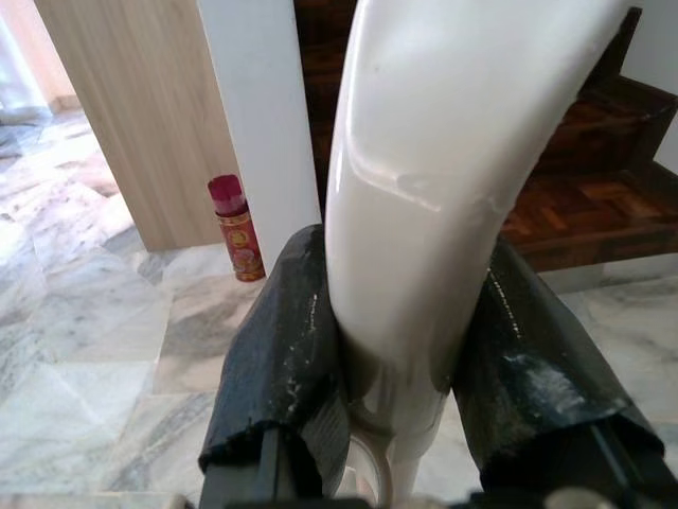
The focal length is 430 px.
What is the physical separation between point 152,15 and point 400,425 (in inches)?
46.82

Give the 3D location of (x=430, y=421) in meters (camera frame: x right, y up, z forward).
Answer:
(0.016, -0.032, 0.078)

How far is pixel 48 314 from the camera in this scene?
4.046 feet

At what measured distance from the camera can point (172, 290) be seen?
1269 millimetres

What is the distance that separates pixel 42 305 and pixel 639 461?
4.974 feet

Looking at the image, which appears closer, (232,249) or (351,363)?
(351,363)

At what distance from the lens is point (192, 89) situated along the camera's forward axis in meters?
1.130

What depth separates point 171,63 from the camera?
3.559 ft

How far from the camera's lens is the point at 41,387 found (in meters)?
1.022

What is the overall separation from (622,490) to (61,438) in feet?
3.670

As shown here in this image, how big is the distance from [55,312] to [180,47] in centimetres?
82.2

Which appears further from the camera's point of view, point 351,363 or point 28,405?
point 28,405

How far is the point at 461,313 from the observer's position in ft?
0.198

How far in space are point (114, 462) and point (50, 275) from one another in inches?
31.08

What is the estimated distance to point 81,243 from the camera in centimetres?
153.3

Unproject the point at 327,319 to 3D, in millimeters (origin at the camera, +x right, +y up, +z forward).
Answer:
(-2, -10, 61)

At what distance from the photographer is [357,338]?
0.062 meters

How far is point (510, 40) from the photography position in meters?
0.069

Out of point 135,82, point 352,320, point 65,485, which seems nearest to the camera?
point 352,320

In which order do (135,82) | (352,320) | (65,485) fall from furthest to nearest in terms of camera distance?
(135,82), (65,485), (352,320)

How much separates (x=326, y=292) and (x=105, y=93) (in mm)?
1280

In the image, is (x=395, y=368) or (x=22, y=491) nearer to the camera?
(x=395, y=368)

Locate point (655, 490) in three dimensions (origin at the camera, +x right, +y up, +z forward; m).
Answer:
(0.052, -0.041, 0.072)
